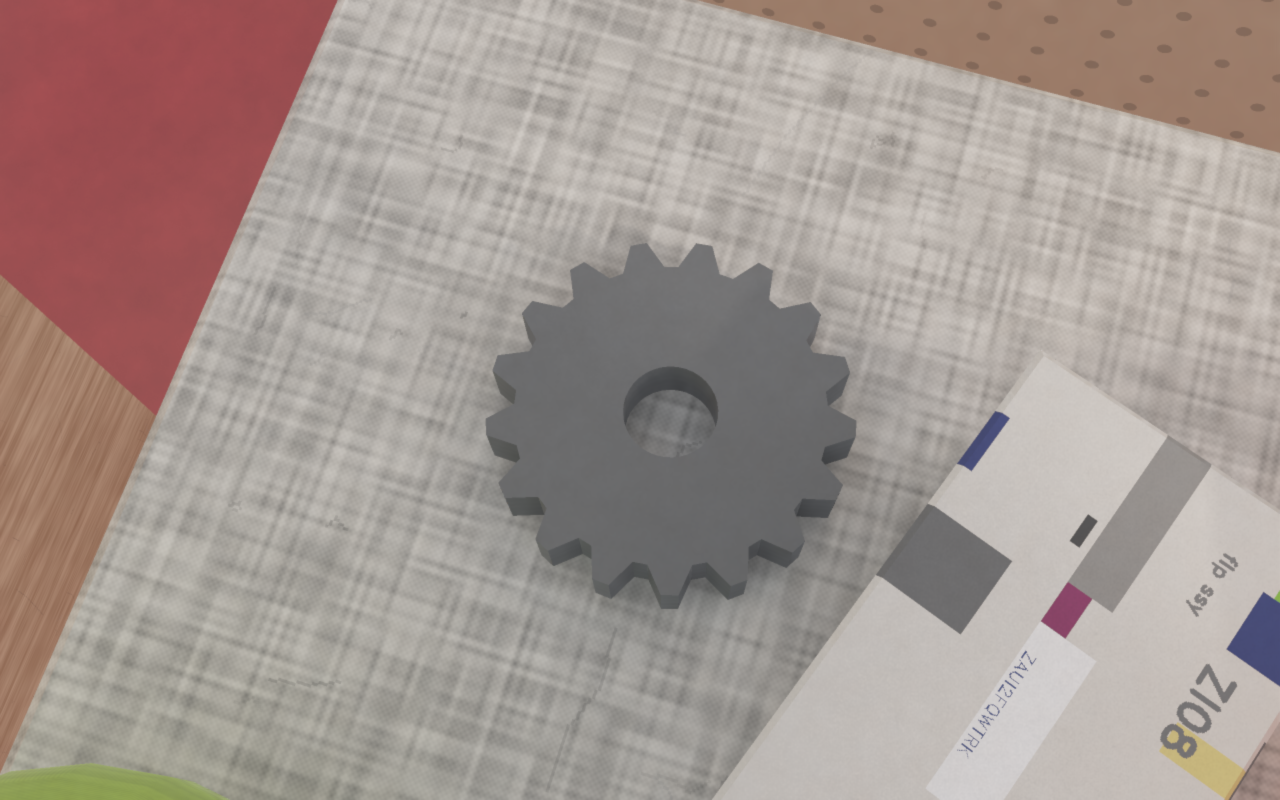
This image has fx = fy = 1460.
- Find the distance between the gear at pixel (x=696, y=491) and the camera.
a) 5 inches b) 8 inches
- b
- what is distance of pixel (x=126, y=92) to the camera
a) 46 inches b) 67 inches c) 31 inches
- a
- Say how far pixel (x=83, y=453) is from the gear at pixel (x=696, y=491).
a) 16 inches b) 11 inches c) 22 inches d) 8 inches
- c
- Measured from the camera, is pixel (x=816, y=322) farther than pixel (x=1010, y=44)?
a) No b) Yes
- a
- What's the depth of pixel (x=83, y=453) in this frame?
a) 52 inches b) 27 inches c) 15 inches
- b
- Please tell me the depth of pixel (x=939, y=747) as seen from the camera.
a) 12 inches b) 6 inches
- b
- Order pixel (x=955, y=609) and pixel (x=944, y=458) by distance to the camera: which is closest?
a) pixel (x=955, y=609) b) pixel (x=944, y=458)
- a
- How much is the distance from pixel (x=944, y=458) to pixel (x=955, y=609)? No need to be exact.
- 2 inches
